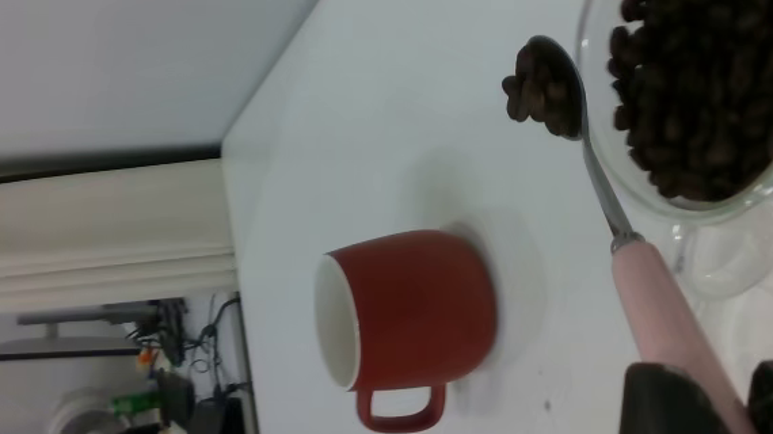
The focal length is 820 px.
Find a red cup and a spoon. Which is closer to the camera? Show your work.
Red cup: pixel (403, 300), depth ~ 44.4 cm
Spoon: pixel (665, 330), depth ~ 13.1 cm
Compare the depths: 13.1 < 44.4
Closer to the camera: spoon
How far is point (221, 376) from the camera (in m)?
1.548
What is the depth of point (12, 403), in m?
2.762
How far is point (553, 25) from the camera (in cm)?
39.9
